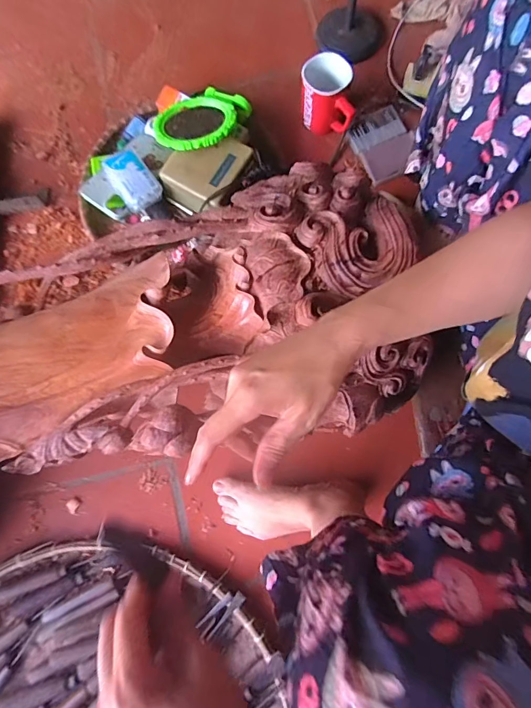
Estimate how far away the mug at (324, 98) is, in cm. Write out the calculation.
Opposite edges: (326, 51), (330, 133)
True size ≈ 13.5 cm
Size in the image = √((330 - 326)² + (133 - 51)²) = 82 px
Focal length ≈ 420 px
Depth = focal length × true size / size in the image = 420 × 13.5 / 82 = 69.1 cm
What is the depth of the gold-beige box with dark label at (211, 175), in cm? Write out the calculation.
Opposite edges: (232, 137), (181, 208)
True size ≈ 13.9 cm
Size in the image = √((232 - 181)² + (208 - 137)²) = 87 px
Depth = focal length × true size / size in the image = 420 × 13.9 / 87 = 67.1 cm
